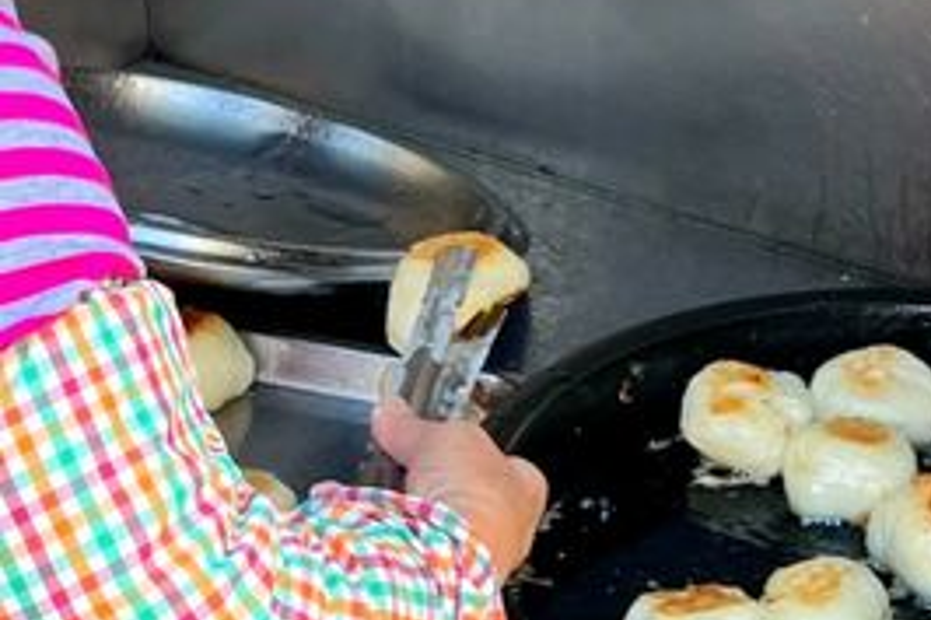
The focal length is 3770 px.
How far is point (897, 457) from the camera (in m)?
2.088
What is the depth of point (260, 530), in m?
1.579
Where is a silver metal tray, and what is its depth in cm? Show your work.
Position in the image: (267, 187)
Opposite edges: (96, 141), (523, 246)
Size in pixels = sqrt((523 - 96)^2 + (246 - 141)^2) = 440 px
Physical size ≈ 29.3 cm
Depth = focal length * physical size / size in pixels = 3770 * 29.3 / 440 = 251.0 cm
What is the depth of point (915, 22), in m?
2.311
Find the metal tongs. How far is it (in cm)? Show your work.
Position in the image: (439, 359)
Opposite edges: (383, 485), (474, 253)
Size in pixels = sqrt((474 - 383)^2 + (485 - 253)^2) = 249 px
Physical size ≈ 13.3 cm
Depth = focal length * physical size / size in pixels = 3770 * 13.3 / 249 = 201.4 cm
